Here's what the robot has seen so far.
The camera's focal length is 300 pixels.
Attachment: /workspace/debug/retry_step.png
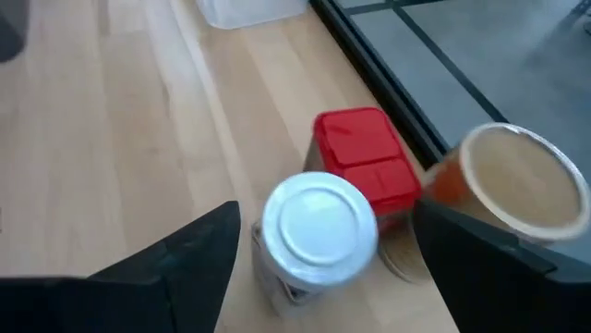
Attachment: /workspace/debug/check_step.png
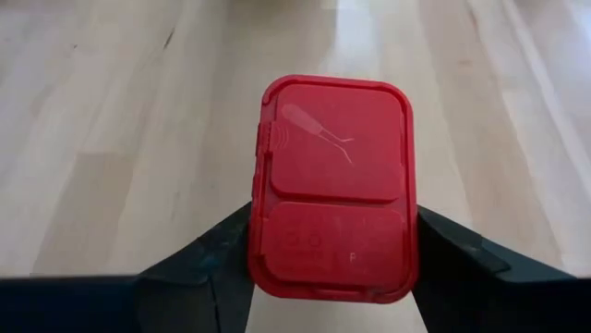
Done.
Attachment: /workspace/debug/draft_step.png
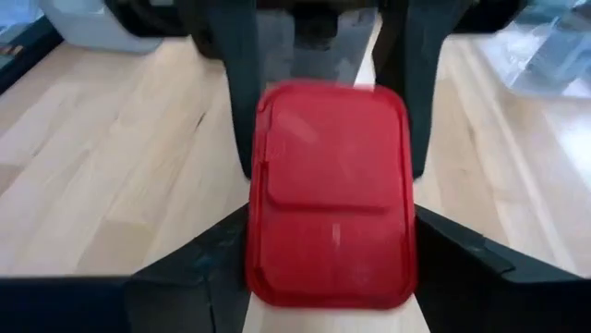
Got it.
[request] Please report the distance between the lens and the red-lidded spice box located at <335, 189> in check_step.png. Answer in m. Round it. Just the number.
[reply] 0.08
